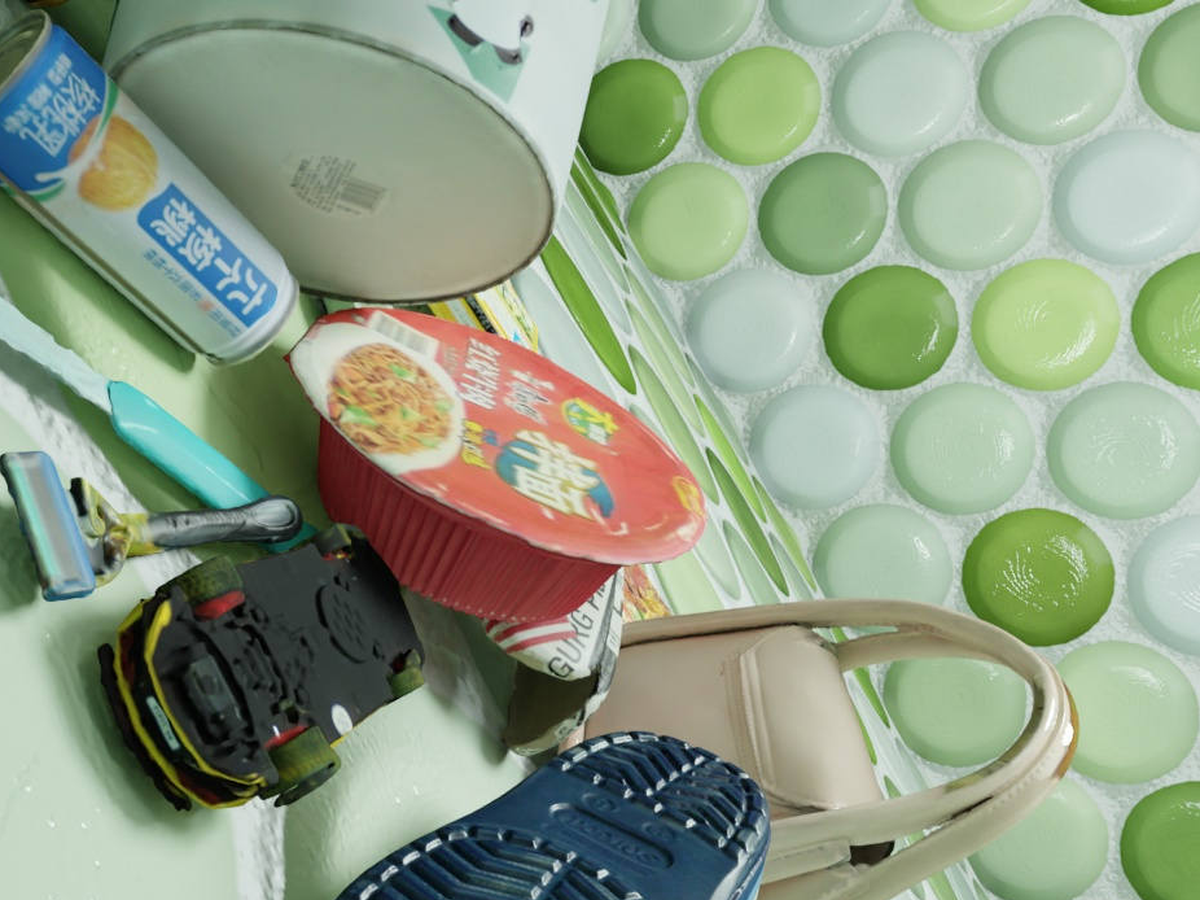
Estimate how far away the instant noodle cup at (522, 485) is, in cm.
52.5
